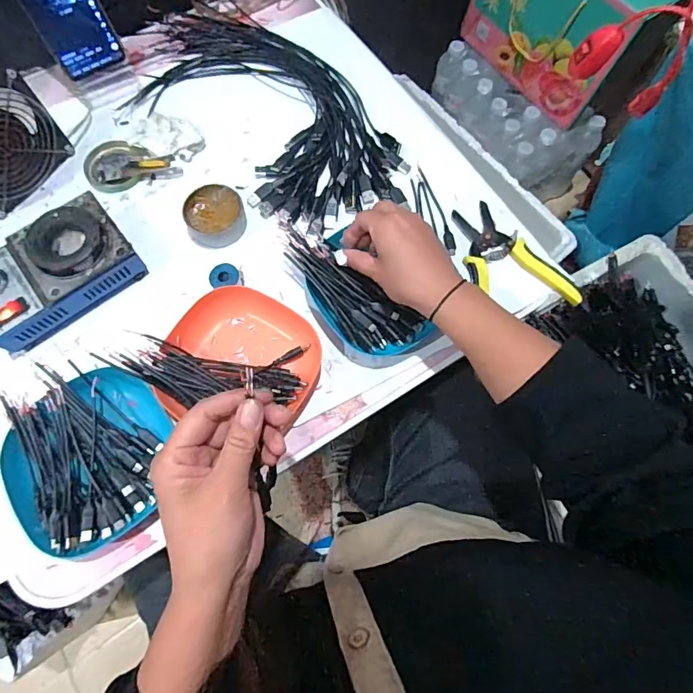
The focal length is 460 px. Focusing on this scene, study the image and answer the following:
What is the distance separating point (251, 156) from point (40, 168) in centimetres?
23.4

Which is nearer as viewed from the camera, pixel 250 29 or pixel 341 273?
pixel 341 273

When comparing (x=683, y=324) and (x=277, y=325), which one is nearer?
(x=277, y=325)

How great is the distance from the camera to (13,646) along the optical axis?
61.3 cm

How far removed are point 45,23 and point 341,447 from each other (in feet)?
2.456

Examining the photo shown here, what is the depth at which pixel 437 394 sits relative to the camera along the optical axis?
0.534m

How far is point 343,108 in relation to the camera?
1.700ft

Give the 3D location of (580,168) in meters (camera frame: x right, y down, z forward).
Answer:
(0.520, -0.399, 1.011)

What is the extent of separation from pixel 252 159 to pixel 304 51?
0.541ft

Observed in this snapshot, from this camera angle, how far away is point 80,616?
702mm

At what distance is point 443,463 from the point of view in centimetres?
52.5

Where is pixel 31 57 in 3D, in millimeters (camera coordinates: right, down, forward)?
(-394, -361, 535)

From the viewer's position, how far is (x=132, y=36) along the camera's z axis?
0.561 metres

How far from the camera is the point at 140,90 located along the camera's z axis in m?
0.539

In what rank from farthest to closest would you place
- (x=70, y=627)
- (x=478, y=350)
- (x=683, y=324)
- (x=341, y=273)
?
(x=683, y=324)
(x=70, y=627)
(x=341, y=273)
(x=478, y=350)

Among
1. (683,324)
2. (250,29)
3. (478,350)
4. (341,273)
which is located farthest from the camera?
(683,324)

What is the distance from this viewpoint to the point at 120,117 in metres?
0.529

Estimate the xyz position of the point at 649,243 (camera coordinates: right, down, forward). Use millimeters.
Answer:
(484, -167, 735)

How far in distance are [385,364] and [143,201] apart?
32.9cm

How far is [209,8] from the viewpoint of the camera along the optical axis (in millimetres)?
577

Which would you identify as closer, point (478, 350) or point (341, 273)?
point (478, 350)

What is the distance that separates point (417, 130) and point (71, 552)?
0.553m

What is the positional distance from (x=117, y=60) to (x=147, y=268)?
28.3cm
